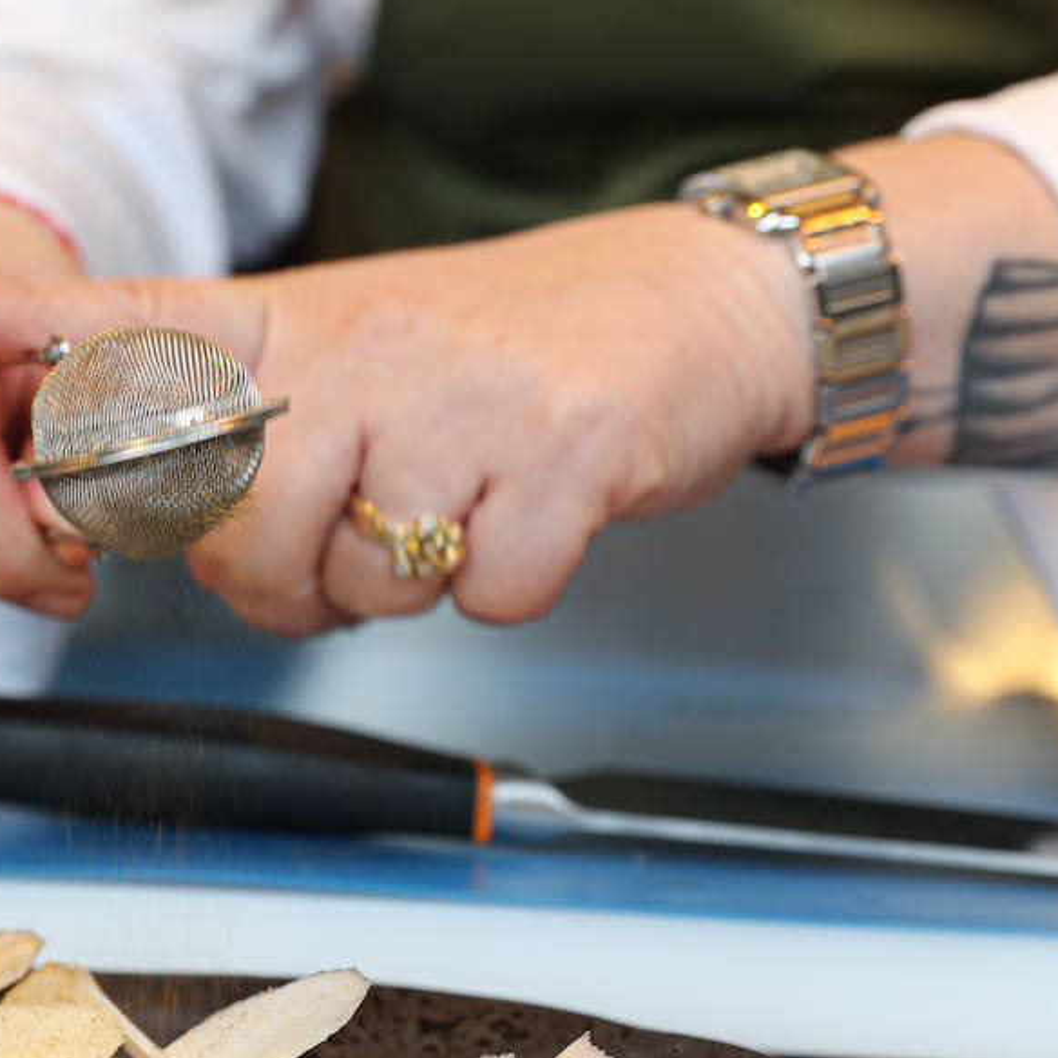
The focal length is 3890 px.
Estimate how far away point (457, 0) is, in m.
0.981
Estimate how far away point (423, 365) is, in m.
0.751
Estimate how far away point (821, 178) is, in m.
0.770
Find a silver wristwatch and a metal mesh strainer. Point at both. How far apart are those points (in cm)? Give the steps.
Silver wristwatch: at (839, 296), depth ≈ 76.1 cm
Metal mesh strainer: at (147, 439), depth ≈ 64.2 cm
Offset in the image plane ≈ 14.1 cm
Depth offset = 76.1 - 64.2 = 11.9 cm
Total distance = sqrt(offset in the image plane^2 + depth offset^2) = sqrt(14.1^2 + 11.9^2) = 18.5 cm
